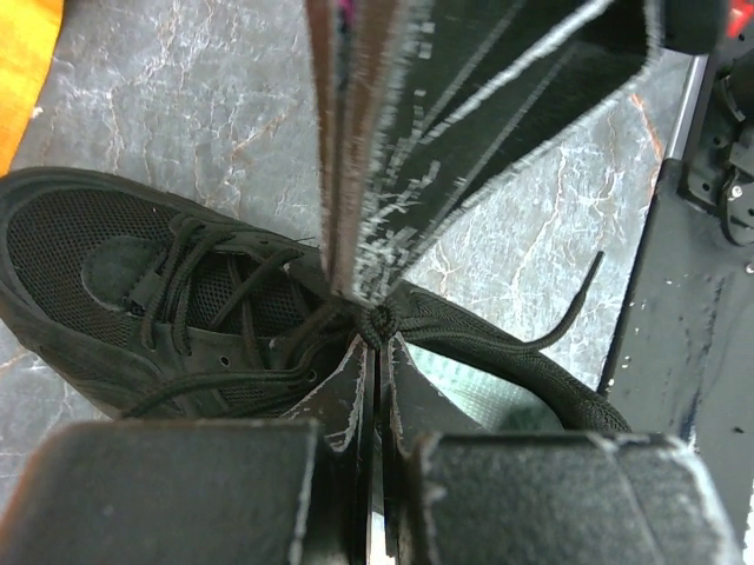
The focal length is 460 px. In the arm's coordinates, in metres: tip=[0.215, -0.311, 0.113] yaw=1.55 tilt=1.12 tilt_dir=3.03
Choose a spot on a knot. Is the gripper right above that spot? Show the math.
Knot: pixel (378, 324)
Spot straight below the gripper: (343, 362)
Error right in the picture ≈ -0.001 m
Error up in the picture ≈ 0.005 m
Picture right, in the arm's axes = (cos(yaw), sin(yaw)) = (cos(1.55), sin(1.55)) = (0.021, 1.000)
Picture up, in the arm's axes = (-sin(yaw), cos(yaw)) = (-1.000, 0.021)
Move = error right × picture right + error up × picture up = -0.001 × (0.021, 1.000) + 0.005 × (-1.000, 0.021) = (-0.005, -0.001) m
New position = tip + move = (0.215, -0.311) + (-0.005, -0.001) = (0.210, -0.312) m
Distance to move = √((-0.005)² + (-0.001)²) = 0.005 m
Lined up (within 0.02 m)? 0.005 < 0.02, so yes
